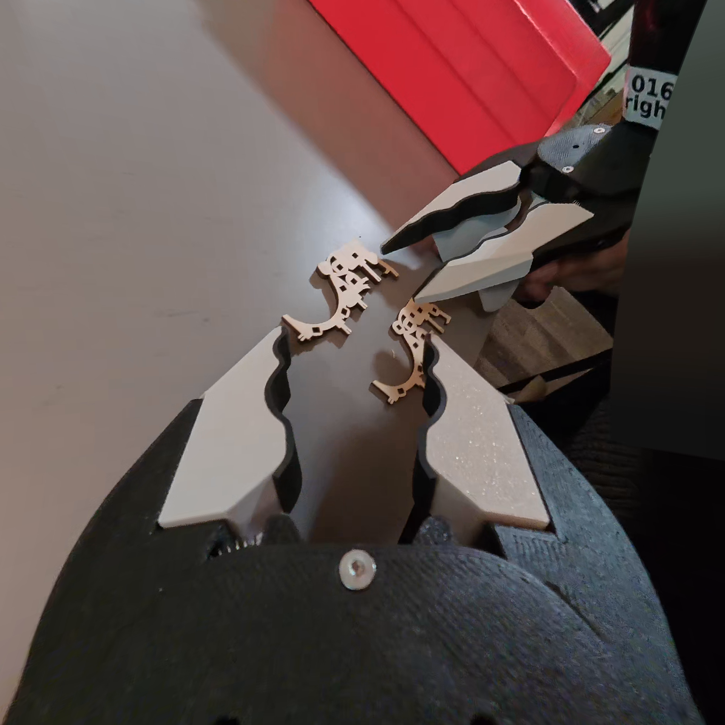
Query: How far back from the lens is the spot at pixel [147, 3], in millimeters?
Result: 194 millimeters
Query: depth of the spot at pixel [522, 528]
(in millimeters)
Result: 61 millimeters
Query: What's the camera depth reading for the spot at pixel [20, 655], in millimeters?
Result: 88 millimeters
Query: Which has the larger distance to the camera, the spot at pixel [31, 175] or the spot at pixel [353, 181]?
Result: the spot at pixel [353, 181]
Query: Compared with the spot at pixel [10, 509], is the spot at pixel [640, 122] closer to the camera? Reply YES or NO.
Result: NO
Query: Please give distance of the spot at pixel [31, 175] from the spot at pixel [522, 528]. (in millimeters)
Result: 221 millimeters
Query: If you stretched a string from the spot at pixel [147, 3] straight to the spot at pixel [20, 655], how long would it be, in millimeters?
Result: 334 millimeters
